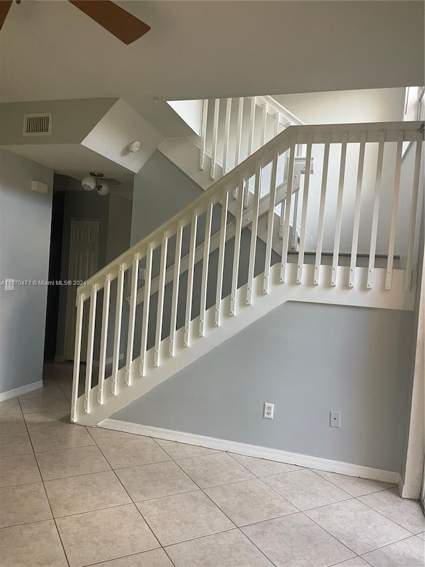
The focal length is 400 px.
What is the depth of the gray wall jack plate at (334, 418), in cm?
287.3
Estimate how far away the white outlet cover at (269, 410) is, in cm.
301.0
